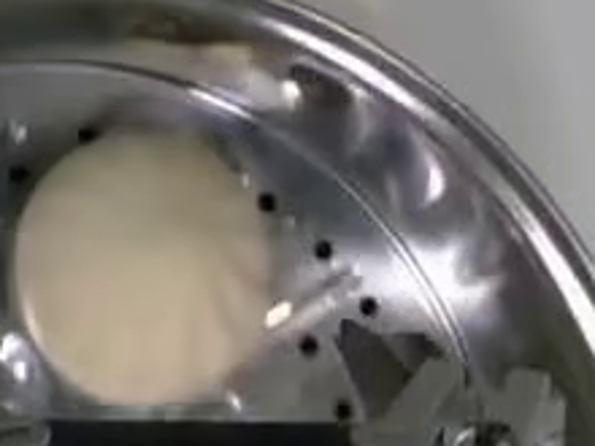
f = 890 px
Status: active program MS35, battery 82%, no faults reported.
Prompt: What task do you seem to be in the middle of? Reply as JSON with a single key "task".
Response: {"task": "handling a bun in a metal steamer"}

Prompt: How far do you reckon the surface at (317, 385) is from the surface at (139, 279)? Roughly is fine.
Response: about 8 centimetres

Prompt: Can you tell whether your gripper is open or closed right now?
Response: No, too little of the gripper is clearly visible to tell.

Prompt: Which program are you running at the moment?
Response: The active program is MS35.

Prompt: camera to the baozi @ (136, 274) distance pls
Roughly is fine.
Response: about 23 centimetres

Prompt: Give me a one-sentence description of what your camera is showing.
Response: A round, cream-coloured bun sits in a shiny metal steamer with small dark holes, with grey gripper-like parts visible at the bottom right.

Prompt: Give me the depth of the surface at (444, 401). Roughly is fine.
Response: about 18 centimetres

